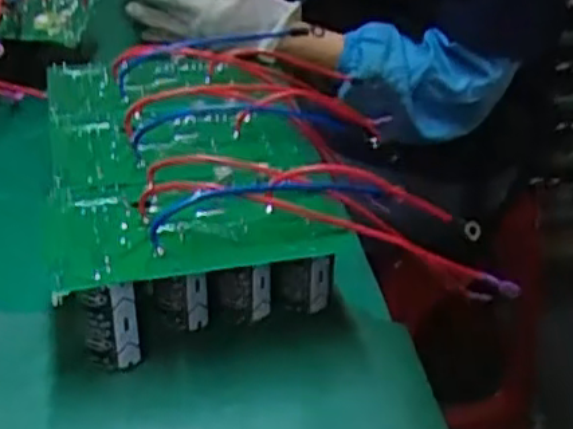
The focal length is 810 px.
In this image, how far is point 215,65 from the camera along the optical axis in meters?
0.659

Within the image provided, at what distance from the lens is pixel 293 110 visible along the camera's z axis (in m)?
0.591

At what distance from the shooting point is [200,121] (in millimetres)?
563

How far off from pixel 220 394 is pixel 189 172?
139 mm

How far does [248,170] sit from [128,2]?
0.421 m

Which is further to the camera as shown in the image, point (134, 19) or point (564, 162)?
point (564, 162)

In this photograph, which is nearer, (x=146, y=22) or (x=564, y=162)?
(x=146, y=22)

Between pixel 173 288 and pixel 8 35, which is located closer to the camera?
pixel 173 288

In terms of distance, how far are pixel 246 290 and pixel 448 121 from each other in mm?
454

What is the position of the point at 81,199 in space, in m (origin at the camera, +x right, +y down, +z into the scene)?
(-0.119, -0.009, 0.473)

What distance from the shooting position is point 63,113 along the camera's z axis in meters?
0.562

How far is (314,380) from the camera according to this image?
0.426 metres

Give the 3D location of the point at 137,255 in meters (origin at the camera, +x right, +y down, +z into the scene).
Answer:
(-0.076, 0.021, 0.415)

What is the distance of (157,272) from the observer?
405 mm

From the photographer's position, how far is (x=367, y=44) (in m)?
0.809

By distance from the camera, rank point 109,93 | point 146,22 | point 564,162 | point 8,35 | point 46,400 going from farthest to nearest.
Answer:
point 564,162 > point 146,22 > point 8,35 > point 109,93 > point 46,400

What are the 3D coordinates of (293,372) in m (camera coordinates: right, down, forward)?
(0.004, 0.084, 0.431)

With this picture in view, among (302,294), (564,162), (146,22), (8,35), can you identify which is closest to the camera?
(302,294)

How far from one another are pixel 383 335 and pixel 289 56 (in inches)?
11.01

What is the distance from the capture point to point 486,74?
81.3 centimetres

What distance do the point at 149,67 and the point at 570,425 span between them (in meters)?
1.031

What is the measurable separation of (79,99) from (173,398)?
0.279 m

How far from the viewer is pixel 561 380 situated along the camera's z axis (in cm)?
140.8
